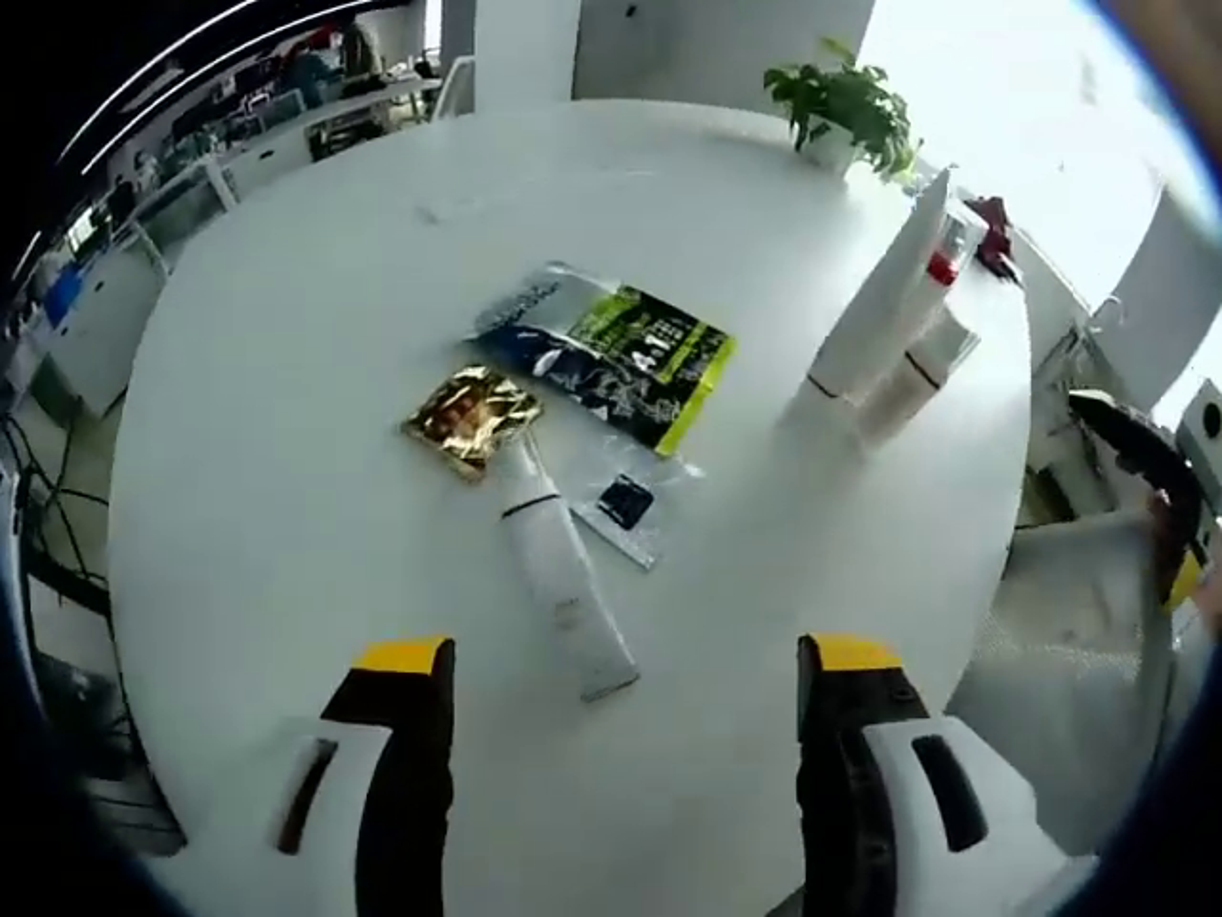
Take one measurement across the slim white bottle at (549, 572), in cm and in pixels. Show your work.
Physical size: about 2.6 cm
Edge pixels: (529, 581), (587, 556)
Size in pixels = sqrt((587 - 529)^2 + (581 - 556)^2) = 63 px
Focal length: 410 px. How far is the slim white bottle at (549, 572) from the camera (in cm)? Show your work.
Distance = focal length * physical size / size in pixels = 410 * 2.6 / 63 = 16.9 cm
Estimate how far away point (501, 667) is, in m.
0.156
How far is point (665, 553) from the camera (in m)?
0.193
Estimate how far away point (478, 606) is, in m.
0.169
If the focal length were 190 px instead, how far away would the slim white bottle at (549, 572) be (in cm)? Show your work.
Distance = focal length * physical size / size in pixels = 190 * 2.6 / 63 = 7.8 cm
